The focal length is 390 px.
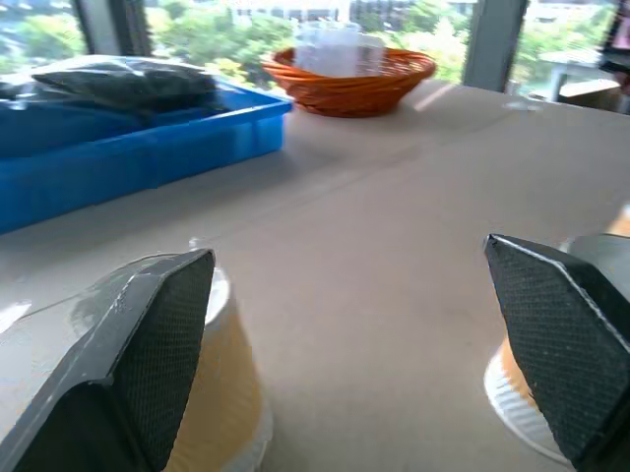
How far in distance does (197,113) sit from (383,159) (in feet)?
0.699

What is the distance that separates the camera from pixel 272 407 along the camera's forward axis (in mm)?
180

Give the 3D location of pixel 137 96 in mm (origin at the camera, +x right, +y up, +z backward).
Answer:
(-171, 135, -370)

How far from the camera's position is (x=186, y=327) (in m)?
0.082

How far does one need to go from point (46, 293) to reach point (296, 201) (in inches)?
8.09

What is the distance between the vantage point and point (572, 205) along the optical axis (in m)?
0.359

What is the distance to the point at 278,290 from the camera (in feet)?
0.824

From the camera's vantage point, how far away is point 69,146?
317mm

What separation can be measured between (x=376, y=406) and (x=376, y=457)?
0.024 m

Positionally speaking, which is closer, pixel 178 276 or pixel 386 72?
pixel 178 276

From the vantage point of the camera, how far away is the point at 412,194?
37.5 cm

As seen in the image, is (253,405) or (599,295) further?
(253,405)

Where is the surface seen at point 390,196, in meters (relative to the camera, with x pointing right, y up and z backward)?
(0.073, 0.038, -0.372)

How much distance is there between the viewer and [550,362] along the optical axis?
0.074 m

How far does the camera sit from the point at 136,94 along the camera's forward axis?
1.215 ft

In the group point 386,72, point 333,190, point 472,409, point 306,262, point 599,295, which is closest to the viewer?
point 599,295

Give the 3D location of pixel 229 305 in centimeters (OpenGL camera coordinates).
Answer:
(-2.8, -2.3, -13.0)

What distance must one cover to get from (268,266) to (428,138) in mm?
345

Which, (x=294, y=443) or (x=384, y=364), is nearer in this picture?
(x=294, y=443)

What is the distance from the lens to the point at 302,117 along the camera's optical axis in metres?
0.596

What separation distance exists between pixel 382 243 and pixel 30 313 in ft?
0.783

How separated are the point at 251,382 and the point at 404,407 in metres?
0.080

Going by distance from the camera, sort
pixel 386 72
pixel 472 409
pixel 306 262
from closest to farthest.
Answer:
pixel 472 409, pixel 306 262, pixel 386 72
